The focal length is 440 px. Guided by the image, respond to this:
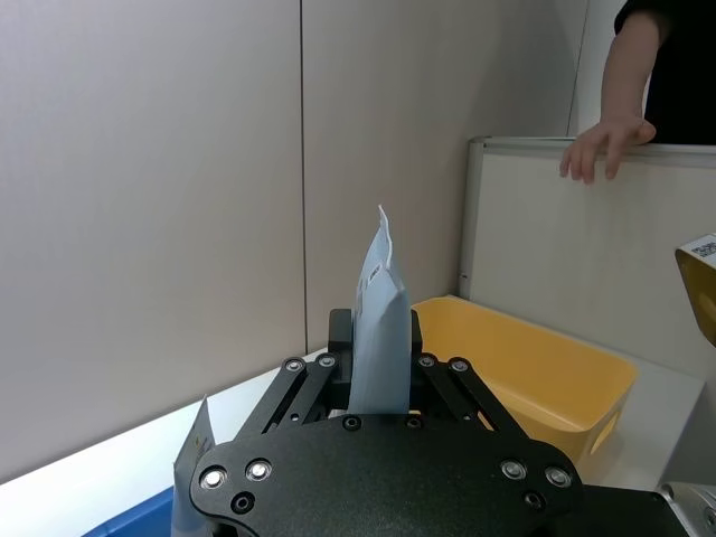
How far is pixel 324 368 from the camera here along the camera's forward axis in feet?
0.491

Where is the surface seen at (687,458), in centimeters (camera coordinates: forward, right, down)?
(71.3, 54.1, 30.9)

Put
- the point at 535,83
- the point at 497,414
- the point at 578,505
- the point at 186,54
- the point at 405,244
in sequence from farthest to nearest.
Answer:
the point at 535,83
the point at 405,244
the point at 186,54
the point at 497,414
the point at 578,505

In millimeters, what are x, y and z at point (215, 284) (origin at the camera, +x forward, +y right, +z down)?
(608, -196, 21)

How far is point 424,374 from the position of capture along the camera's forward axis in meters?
0.150

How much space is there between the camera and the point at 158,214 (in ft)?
1.701

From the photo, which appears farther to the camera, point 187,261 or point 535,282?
point 535,282

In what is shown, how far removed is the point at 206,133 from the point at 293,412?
1.564 feet

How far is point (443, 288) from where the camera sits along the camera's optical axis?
1.030 metres

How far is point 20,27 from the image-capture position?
1.262 feet

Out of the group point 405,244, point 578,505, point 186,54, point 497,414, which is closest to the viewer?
point 578,505

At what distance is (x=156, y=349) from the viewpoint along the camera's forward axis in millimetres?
570

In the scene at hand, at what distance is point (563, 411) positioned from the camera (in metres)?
0.591

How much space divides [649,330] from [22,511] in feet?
2.942

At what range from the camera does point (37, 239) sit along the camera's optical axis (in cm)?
43.8

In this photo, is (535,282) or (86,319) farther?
(535,282)

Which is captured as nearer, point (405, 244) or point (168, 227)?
point (168, 227)

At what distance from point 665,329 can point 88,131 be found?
86.5 centimetres

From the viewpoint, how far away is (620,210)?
740 millimetres

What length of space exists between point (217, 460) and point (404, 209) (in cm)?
77.8

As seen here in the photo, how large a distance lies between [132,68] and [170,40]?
0.173ft

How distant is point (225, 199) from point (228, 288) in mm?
129

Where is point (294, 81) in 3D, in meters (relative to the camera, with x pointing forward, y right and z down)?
(0.594, -0.084, -0.255)
